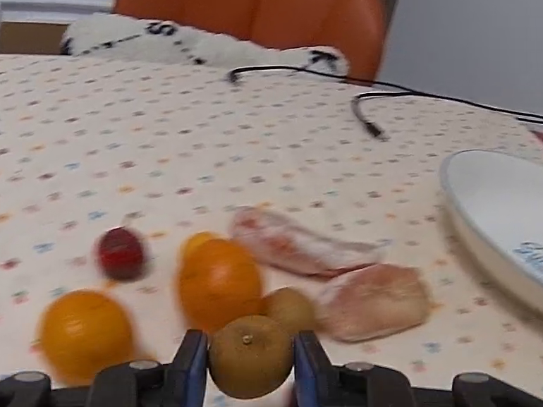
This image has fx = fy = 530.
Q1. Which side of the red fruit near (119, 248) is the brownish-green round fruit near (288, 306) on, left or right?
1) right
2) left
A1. 1

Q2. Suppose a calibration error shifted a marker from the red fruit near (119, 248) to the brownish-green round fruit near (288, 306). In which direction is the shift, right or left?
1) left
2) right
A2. 2

